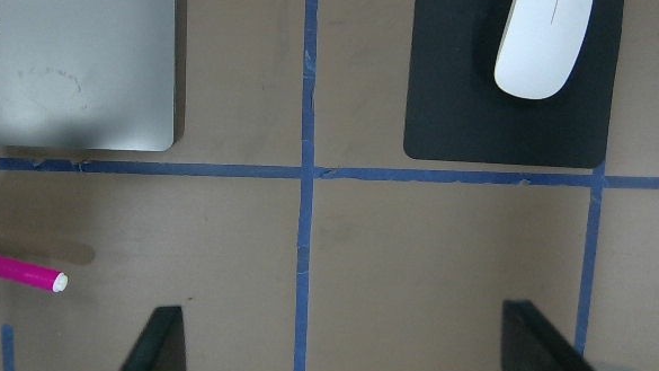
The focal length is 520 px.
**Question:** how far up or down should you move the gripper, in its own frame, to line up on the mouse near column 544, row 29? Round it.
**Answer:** Shift 10 cm up.

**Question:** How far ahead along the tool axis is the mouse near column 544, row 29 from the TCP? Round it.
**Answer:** The mouse near column 544, row 29 is 25 cm ahead.

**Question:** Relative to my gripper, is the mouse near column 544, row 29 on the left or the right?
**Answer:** Right for the mouse near column 544, row 29.

